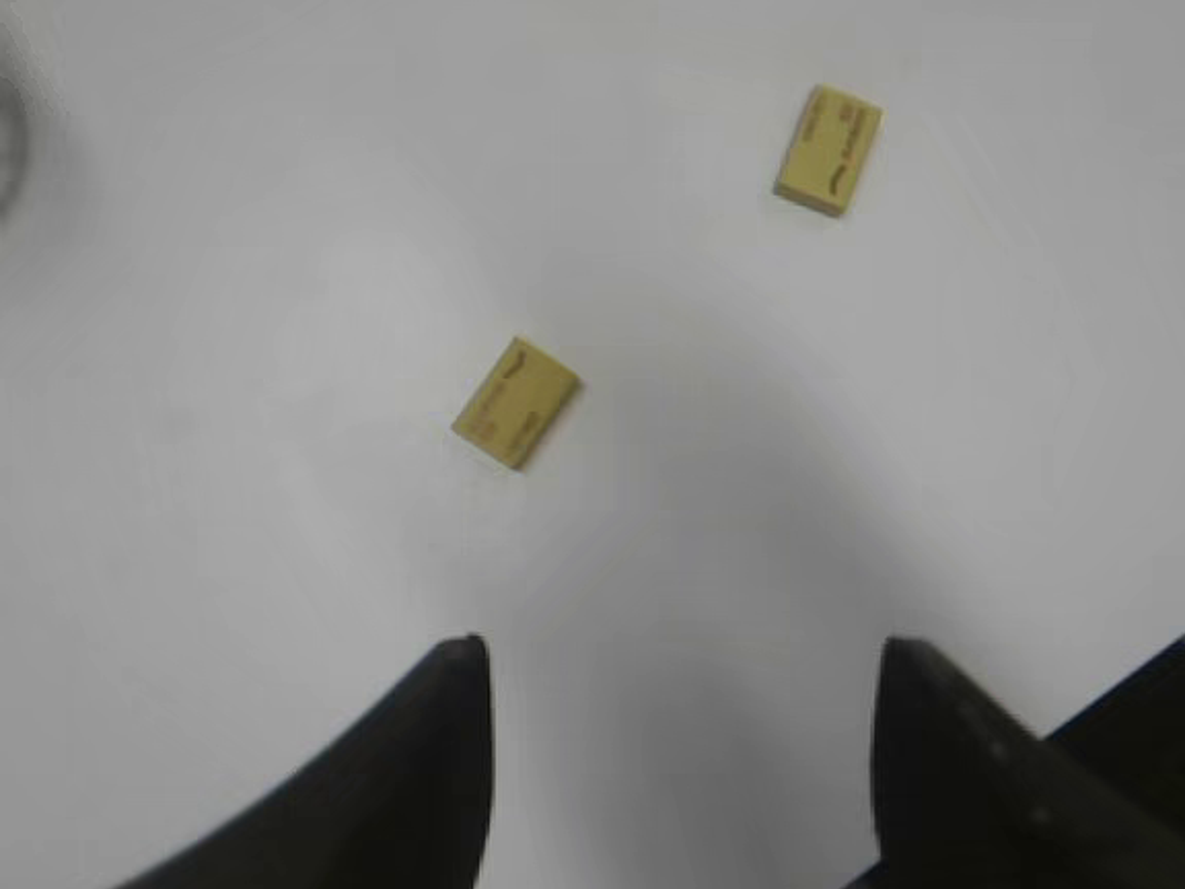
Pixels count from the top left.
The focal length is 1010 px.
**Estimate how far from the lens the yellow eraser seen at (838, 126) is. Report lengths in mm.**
Around 305 mm

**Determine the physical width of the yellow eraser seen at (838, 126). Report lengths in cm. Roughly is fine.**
Around 2 cm

